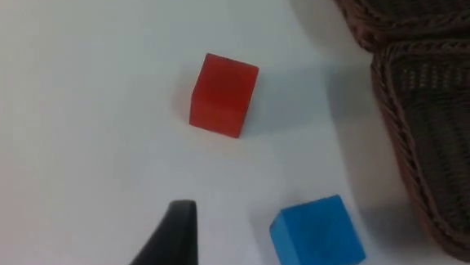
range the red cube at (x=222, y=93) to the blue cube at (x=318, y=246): 144 mm
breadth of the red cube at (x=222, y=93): 48 mm
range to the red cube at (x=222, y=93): 427 mm
